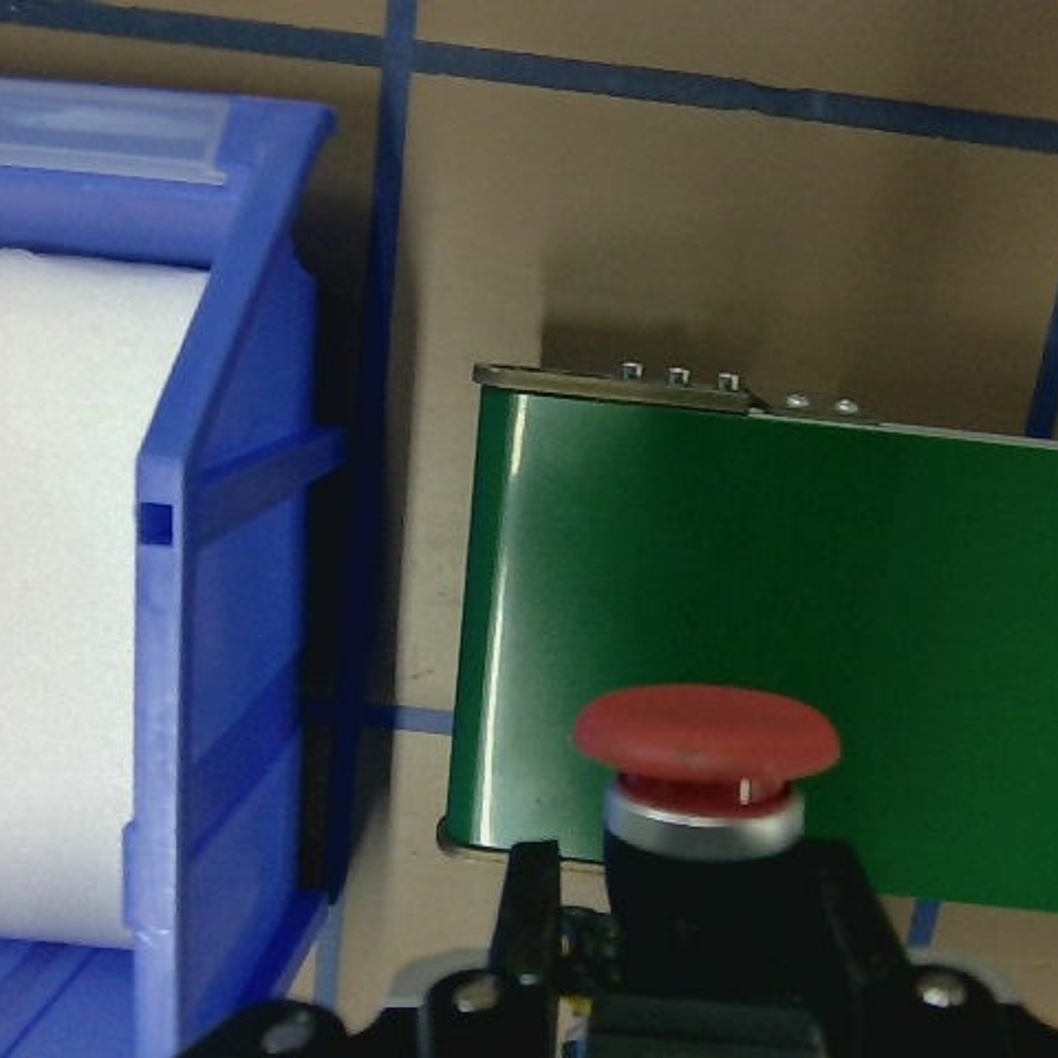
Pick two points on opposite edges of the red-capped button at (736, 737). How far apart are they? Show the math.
Physical size: about 4.4 cm
Edge pixels: (577, 719), (838, 750)
Size in pixels = sqrt((838 - 577)^2 + (750 - 719)^2) = 263 px
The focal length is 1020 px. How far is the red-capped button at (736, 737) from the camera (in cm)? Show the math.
Depth = focal length * physical size / size in pixels = 1020 * 4.4 / 263 = 17.1 cm
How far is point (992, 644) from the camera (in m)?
0.31
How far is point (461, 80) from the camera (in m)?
0.34
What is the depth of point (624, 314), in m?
0.36
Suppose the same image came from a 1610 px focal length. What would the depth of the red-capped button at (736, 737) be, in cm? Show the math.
Depth = focal length * physical size / size in pixels = 1610 * 4.4 / 263 = 26.9 cm
